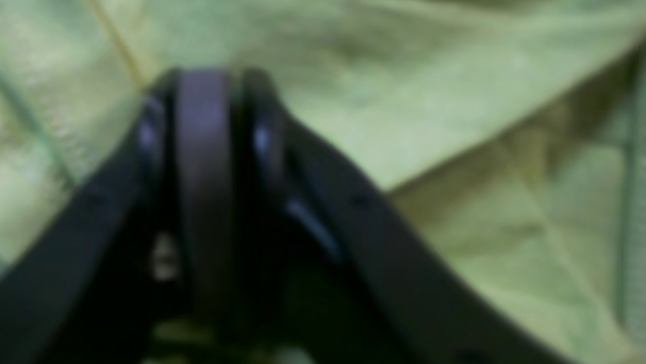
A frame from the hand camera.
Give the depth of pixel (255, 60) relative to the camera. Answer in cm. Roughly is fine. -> about 11 cm
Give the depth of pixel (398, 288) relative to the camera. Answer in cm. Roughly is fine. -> about 7 cm
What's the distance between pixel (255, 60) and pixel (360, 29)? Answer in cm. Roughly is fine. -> about 2 cm
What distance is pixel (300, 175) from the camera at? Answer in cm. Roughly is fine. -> about 9 cm
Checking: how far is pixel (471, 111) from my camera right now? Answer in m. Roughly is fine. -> about 0.11 m
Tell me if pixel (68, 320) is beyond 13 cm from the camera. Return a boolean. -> false
